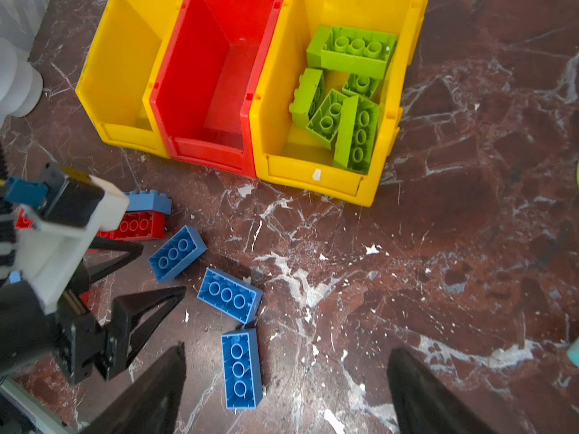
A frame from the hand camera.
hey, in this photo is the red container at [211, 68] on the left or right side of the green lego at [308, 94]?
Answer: left
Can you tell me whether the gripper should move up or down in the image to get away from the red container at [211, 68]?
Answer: down
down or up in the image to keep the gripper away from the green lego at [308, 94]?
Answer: down
